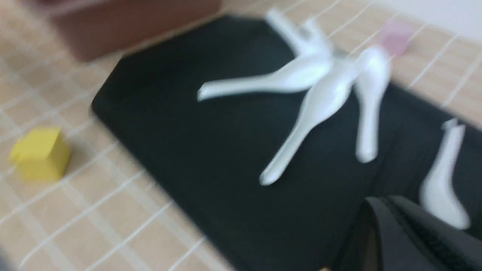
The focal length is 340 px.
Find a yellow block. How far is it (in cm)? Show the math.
Pixel: (41, 153)
Edges: (28, 133), (60, 178)
Apparent size = sqrt((60 - 28)^2 + (178 - 133)^2) = 55 px
True size: about 5.3 cm
Depth = focal length * true size / apparent size = 340 * 5.3 / 55 = 32.8 cm
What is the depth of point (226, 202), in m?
0.322
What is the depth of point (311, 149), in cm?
36.5
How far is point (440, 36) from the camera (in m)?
0.523
